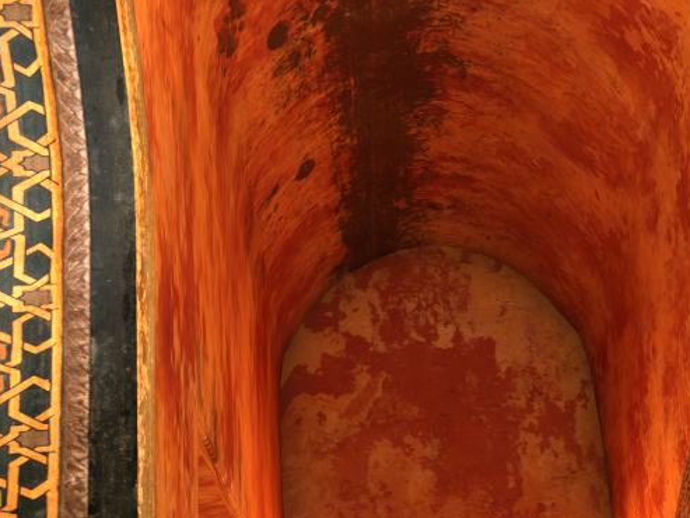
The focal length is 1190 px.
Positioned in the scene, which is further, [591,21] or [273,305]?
[273,305]

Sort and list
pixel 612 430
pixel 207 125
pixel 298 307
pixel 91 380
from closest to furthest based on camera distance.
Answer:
pixel 91 380, pixel 207 125, pixel 612 430, pixel 298 307

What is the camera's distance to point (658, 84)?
565cm

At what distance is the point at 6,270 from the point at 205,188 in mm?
1446

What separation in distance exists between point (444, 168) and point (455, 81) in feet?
2.90

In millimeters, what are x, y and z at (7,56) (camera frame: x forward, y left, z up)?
(3614, 855, 509)

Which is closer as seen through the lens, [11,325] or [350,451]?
[11,325]

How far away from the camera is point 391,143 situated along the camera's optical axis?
7.27 m

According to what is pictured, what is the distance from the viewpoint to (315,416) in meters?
7.93

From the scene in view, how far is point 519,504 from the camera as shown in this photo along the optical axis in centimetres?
759

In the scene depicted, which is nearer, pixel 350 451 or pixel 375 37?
pixel 375 37

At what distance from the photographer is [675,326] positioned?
227 inches

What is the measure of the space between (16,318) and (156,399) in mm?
416

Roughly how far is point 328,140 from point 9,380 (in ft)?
12.2

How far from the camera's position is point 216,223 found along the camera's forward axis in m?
5.17

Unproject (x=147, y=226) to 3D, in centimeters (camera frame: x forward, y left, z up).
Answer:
(356, 52, 8)

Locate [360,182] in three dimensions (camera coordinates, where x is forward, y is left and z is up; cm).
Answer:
(748, -9, 45)

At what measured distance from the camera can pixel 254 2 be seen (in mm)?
5490

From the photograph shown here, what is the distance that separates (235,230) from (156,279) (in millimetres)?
2386

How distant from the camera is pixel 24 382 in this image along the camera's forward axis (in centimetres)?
336

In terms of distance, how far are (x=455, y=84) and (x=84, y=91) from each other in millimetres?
3499

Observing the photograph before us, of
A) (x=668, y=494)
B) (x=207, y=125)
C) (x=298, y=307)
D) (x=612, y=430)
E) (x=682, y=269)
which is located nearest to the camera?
(x=207, y=125)

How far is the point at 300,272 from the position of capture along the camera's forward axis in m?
7.70
